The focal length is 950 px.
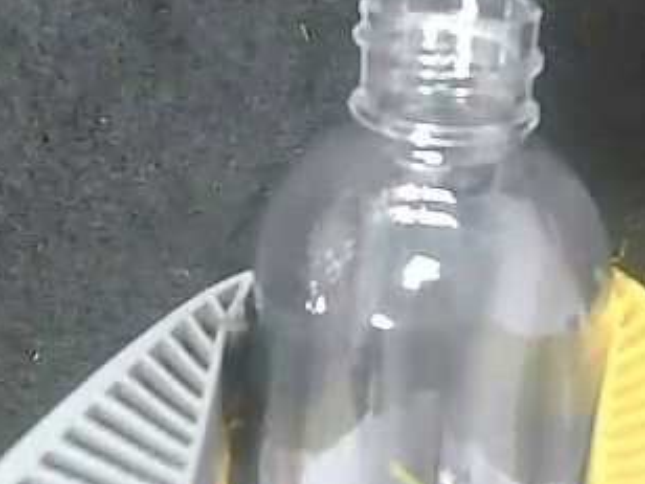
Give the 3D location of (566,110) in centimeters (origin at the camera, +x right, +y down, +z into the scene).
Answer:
(4.2, -2.3, 16.0)

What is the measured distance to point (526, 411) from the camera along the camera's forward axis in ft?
0.345

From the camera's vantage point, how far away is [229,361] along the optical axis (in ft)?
0.377

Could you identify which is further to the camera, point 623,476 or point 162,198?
point 162,198

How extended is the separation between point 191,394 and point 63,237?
8.5cm

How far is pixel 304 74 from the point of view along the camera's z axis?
0.536 feet

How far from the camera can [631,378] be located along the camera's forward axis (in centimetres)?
10.8

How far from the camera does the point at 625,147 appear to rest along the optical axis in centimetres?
16.2

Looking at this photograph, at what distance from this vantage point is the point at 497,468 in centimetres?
10.6

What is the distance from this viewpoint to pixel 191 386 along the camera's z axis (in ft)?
0.355

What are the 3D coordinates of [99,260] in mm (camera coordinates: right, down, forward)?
(-42, 3, 184)

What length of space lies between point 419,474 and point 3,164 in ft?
0.350

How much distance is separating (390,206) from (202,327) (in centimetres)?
2.8

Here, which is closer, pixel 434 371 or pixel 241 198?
pixel 434 371

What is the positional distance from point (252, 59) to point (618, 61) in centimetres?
6.2

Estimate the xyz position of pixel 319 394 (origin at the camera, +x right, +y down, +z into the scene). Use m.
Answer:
(0.000, 0.017, 0.109)

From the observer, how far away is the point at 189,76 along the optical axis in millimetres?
166

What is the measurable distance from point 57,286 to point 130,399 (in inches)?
3.42

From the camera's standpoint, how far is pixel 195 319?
0.391 ft

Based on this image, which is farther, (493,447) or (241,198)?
(241,198)
